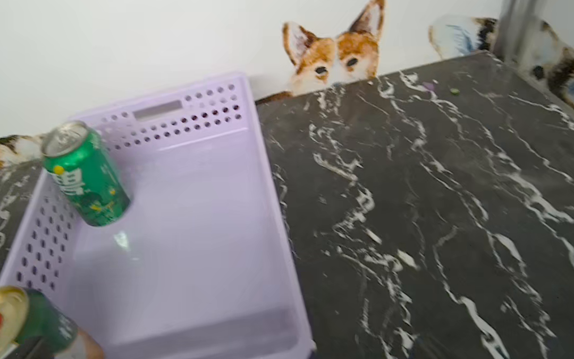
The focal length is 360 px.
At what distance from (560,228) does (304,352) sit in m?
0.272

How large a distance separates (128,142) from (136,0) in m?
0.181

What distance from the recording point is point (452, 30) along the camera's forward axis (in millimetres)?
555

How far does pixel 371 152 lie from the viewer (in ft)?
1.482

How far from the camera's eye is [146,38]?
0.468m

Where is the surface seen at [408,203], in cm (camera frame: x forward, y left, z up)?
(40.0, -12.3, -2.2)

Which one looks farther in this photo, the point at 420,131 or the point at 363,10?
the point at 363,10

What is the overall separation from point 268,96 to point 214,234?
25.3cm

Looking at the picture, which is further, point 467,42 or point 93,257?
point 467,42

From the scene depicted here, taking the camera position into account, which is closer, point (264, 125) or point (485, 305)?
point (485, 305)

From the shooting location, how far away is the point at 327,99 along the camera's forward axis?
528 mm

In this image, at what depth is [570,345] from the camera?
0.306 m

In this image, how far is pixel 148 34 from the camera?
18.32 inches

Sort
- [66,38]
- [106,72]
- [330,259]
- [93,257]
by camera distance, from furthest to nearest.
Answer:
[106,72]
[66,38]
[93,257]
[330,259]

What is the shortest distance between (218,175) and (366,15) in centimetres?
29.8

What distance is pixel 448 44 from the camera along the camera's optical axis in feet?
1.862

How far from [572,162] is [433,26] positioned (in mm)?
244

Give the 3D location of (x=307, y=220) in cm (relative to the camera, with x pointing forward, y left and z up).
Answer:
(39.7, -1.9, -4.0)

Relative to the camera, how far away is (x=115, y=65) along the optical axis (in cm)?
48.4

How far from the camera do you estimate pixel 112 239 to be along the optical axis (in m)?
0.408

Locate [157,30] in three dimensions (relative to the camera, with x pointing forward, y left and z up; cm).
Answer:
(46.4, 18.1, 19.4)

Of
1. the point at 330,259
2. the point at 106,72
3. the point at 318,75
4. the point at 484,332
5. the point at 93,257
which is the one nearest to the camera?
the point at 484,332

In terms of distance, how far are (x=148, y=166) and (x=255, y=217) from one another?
0.186 metres
